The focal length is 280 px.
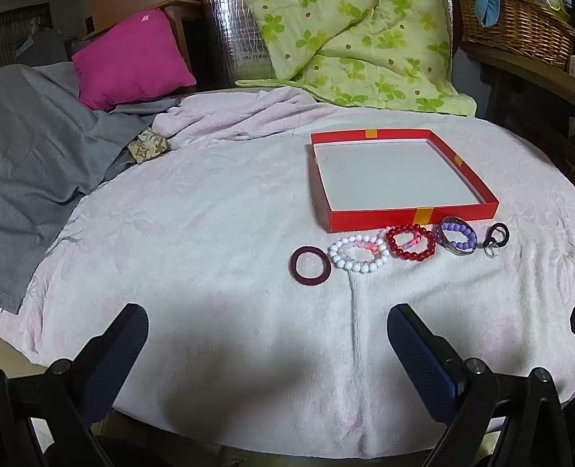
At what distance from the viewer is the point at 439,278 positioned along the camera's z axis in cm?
28.6

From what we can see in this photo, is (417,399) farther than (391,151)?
No

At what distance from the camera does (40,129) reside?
491mm

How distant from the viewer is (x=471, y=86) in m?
0.94

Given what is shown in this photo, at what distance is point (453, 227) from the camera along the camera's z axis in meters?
0.34

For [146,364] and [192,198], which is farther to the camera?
[192,198]

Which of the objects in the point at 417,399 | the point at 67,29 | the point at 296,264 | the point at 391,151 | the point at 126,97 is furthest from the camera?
the point at 67,29

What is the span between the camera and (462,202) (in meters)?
0.38

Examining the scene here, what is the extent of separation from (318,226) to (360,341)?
17.0 centimetres

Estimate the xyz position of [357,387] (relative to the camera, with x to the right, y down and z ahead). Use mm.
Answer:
(65, 139, 222)

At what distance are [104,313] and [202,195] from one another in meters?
0.25

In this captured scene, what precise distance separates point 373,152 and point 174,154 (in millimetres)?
460

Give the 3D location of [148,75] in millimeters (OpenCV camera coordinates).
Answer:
(-424, -493, 695)

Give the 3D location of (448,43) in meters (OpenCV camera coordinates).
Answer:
(0.645, -0.725, 0.776)

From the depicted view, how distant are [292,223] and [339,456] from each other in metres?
0.29

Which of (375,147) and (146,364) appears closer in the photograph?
(146,364)

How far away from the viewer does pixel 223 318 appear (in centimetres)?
28.3

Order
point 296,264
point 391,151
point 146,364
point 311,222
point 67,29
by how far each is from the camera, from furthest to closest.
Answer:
1. point 67,29
2. point 391,151
3. point 311,222
4. point 296,264
5. point 146,364

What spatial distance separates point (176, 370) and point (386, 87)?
0.97m

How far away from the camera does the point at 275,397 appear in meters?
0.23

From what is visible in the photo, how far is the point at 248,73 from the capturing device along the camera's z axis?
1060 millimetres

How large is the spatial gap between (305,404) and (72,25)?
510.3cm

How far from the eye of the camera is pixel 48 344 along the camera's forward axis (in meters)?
0.27
